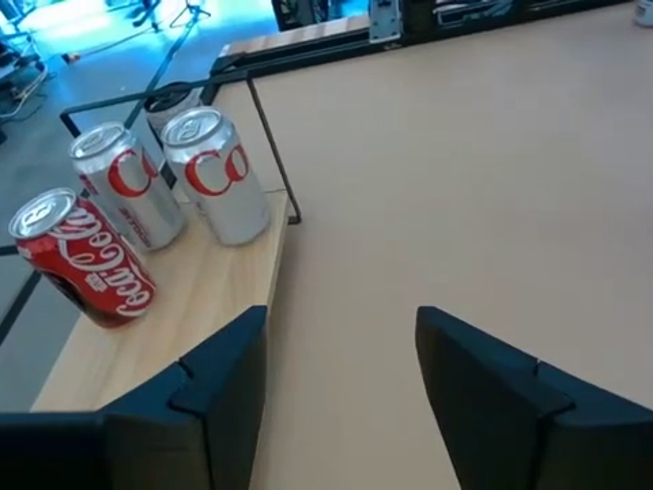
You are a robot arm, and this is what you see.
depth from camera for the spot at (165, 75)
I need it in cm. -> That's 295.7 cm.
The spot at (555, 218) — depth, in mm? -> Looks like 437 mm.
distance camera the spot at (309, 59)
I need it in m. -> Maybe 0.776 m.
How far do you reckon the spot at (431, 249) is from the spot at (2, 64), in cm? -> Straight line: 427.4 cm.
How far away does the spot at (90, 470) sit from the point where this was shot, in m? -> It's about 0.035 m away.
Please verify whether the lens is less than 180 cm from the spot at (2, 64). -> No
